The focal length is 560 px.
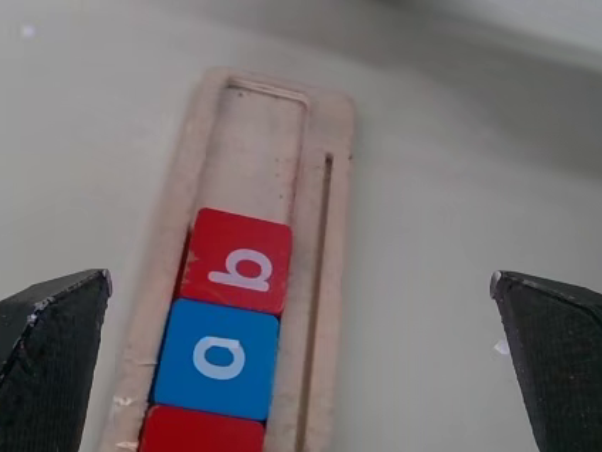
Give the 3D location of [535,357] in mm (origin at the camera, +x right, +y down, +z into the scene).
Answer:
(36, 20, 88)

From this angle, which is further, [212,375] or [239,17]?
[239,17]

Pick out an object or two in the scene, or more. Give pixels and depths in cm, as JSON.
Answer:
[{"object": "wooden tray", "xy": [325, 333], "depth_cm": 16.1}]

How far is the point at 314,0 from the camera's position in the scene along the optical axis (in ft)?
0.821

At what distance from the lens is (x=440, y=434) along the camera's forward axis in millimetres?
158

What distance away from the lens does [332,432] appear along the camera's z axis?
15.1 cm

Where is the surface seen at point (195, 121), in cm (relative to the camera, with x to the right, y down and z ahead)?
(-3.7, -3.6, 19.5)

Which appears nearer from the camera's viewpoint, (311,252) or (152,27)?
(311,252)

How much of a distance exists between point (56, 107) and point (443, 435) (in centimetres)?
16.2

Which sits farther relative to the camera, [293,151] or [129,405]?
[293,151]

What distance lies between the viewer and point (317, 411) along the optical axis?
148 mm

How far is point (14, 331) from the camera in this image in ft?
0.219

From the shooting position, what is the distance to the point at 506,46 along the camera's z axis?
0.262 meters

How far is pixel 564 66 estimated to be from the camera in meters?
0.264

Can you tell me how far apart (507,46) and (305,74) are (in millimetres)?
100

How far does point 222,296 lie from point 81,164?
0.224 feet

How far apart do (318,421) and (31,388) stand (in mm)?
94

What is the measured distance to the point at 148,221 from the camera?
17.4 cm
